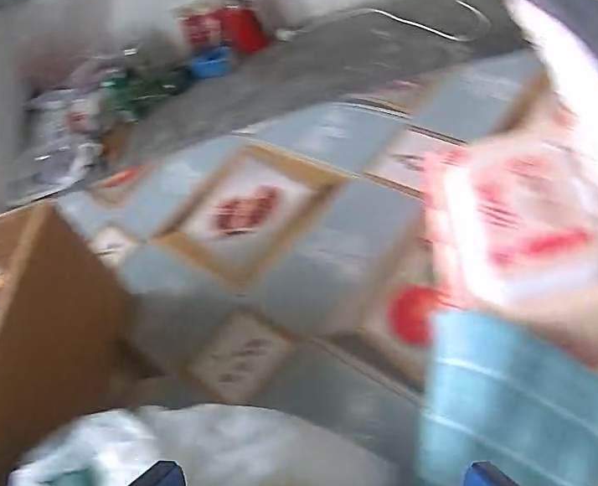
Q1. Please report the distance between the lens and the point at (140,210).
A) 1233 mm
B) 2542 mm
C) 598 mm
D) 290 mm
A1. C

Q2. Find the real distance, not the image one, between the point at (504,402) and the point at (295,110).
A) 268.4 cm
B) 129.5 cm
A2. B

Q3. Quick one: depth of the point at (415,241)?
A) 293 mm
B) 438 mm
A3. B

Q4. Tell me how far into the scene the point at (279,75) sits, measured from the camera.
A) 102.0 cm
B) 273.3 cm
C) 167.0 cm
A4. C

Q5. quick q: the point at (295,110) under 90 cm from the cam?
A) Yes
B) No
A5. B

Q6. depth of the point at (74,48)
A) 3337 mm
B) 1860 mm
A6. B

